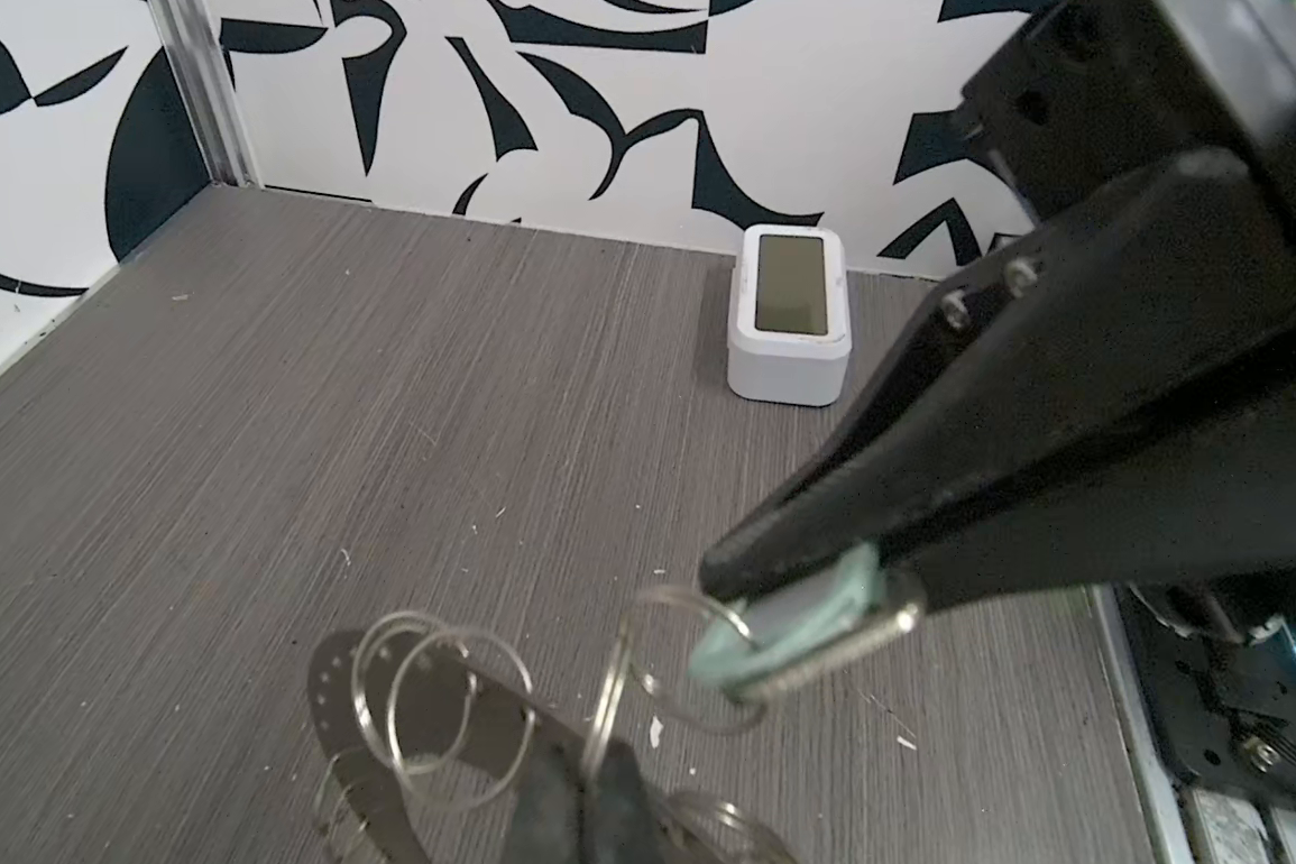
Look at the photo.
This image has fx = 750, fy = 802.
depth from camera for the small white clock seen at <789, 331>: The small white clock seen at <789, 331> sits about 485 mm away.
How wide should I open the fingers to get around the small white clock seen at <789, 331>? It's about 76 mm across.
